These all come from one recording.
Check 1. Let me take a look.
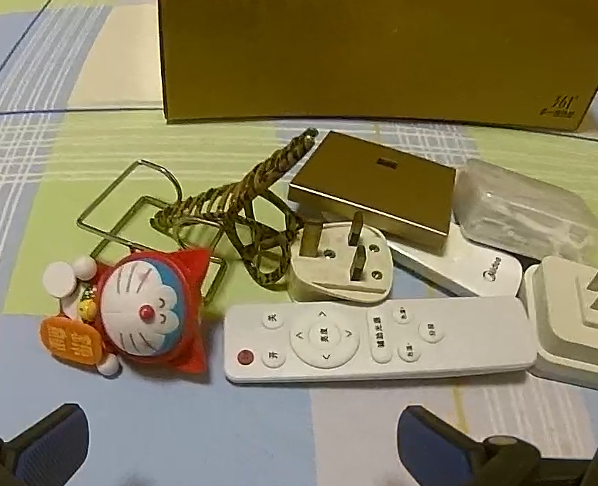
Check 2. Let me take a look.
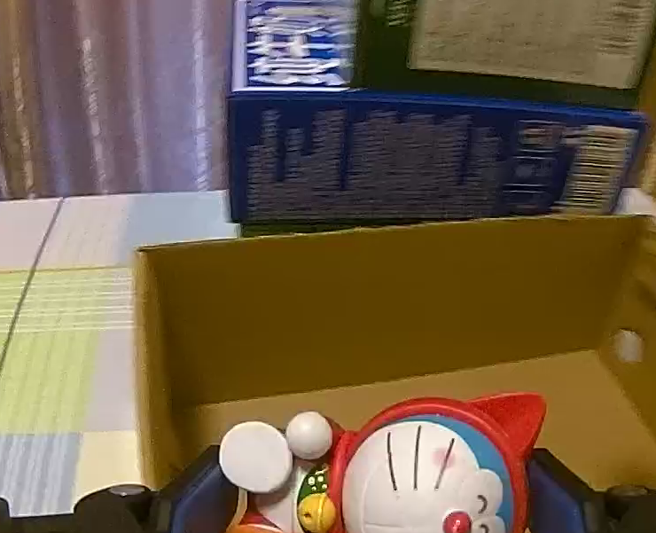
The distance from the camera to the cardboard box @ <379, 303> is 0.401 metres.
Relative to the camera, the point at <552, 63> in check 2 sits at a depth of 0.379 metres.
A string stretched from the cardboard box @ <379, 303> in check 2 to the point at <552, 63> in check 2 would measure 0.184 metres.
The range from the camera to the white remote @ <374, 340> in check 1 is 0.232 metres.
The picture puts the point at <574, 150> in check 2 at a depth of 0.414 metres.
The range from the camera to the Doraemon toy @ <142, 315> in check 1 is 0.194 metres.
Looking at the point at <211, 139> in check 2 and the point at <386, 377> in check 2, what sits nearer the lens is the point at <386, 377> in check 2.
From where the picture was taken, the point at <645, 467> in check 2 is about 0.403 metres away.
